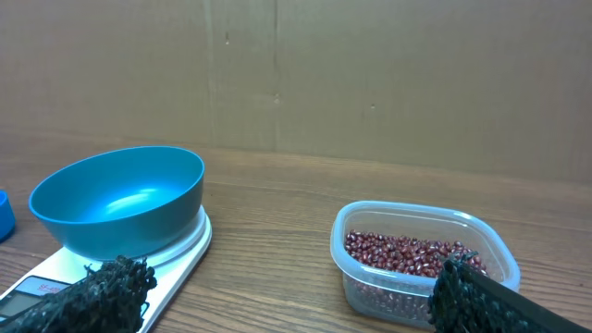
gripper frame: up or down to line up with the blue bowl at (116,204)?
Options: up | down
down
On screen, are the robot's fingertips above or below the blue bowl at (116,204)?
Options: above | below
below
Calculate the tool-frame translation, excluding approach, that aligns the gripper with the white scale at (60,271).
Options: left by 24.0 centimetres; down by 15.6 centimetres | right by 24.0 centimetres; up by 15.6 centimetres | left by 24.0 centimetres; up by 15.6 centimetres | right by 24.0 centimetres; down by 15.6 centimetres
left by 24.0 centimetres; down by 15.6 centimetres
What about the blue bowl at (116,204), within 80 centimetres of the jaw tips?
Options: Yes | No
Yes
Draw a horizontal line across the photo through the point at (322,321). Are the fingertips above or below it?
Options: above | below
above
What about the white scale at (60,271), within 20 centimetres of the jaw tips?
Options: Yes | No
No
